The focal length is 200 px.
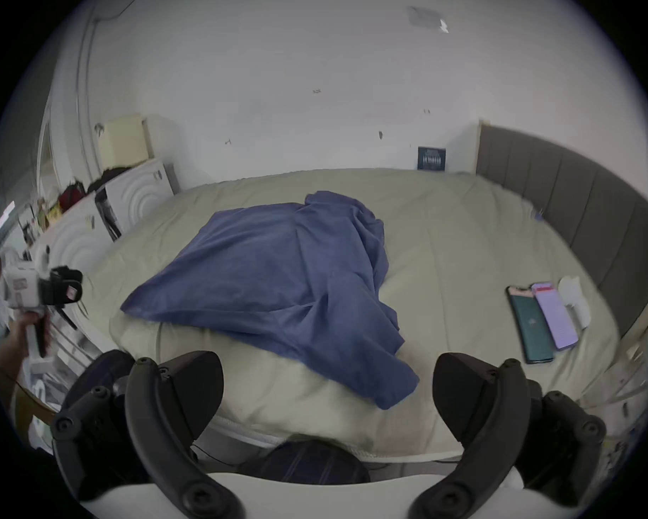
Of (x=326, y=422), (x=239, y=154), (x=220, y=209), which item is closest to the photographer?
(x=326, y=422)

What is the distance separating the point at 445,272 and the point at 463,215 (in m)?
0.27

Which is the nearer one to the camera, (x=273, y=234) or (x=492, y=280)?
(x=492, y=280)

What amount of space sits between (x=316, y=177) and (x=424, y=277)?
0.76 metres

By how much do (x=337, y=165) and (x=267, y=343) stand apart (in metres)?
1.12

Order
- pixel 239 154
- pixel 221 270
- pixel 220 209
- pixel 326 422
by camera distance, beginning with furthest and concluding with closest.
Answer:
pixel 239 154 > pixel 220 209 > pixel 221 270 > pixel 326 422

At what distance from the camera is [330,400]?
7.83 inches

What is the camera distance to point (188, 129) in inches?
41.88

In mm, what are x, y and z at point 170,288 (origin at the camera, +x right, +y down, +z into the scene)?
(-340, 63, 359)

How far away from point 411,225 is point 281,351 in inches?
16.07

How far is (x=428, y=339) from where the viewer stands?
0.796 feet

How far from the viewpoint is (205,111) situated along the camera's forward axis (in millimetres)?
978

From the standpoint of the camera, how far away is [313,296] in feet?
1.04

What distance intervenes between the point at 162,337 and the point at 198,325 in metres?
0.09

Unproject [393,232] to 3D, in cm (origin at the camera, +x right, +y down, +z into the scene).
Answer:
(16.2, -6.4, 45.0)

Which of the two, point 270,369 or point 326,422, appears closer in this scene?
point 326,422

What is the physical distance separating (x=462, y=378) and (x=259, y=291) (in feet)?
1.08

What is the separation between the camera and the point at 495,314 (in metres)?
0.25

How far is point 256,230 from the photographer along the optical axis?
51.0cm

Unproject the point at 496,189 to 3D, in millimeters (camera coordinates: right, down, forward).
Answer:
(723, -296, 603)

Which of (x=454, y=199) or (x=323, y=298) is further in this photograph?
(x=454, y=199)

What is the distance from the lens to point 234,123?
103.0 centimetres

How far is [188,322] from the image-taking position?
11.46 inches
